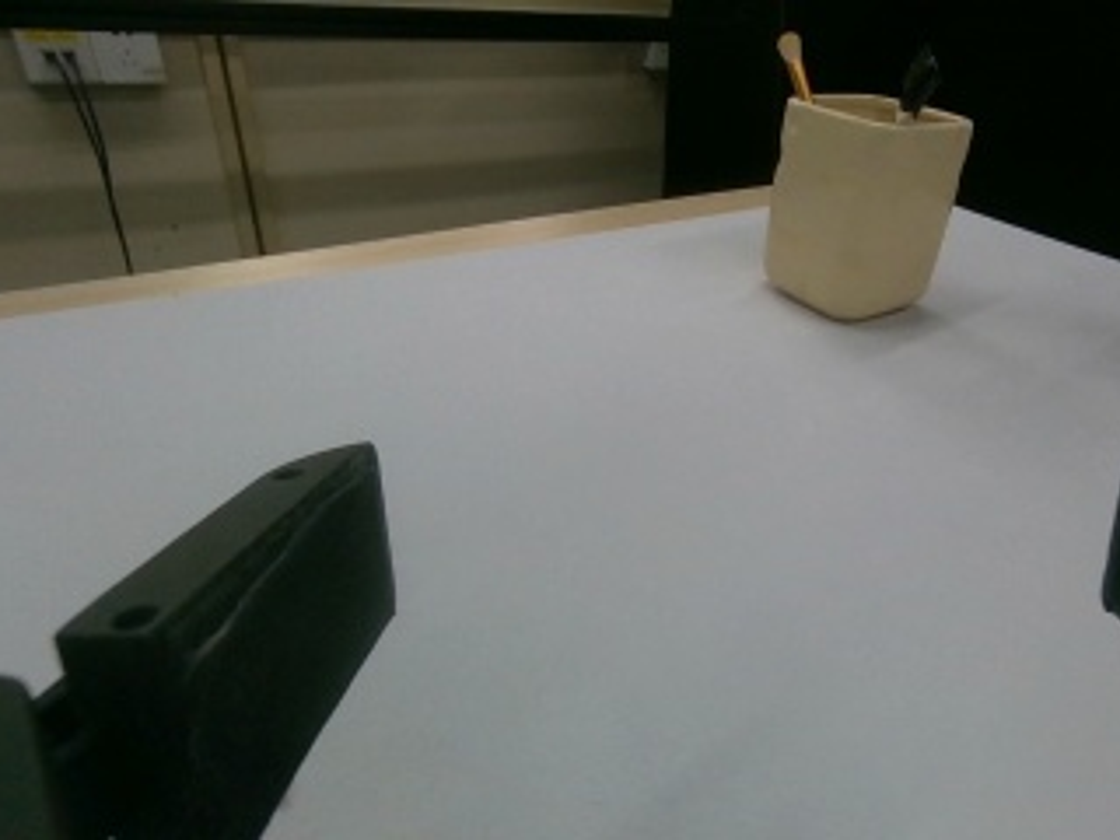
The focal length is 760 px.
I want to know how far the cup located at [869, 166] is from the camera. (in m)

0.385

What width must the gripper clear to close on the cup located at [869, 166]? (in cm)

9.6

